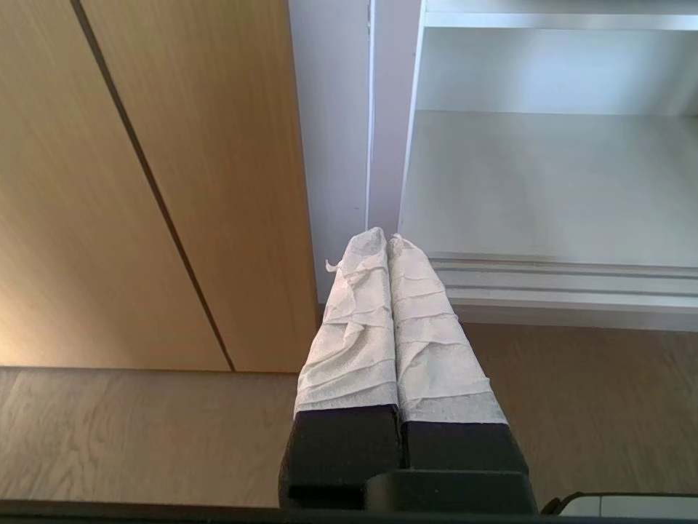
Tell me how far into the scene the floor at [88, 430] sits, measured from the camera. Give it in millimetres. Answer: 767 millimetres
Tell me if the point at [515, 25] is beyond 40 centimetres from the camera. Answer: yes
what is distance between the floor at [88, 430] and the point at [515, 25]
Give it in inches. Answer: 34.4 inches
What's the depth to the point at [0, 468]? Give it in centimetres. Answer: 73.4 centimetres
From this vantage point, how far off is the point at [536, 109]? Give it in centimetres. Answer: 117.7 centimetres
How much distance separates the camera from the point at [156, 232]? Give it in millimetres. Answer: 553 millimetres
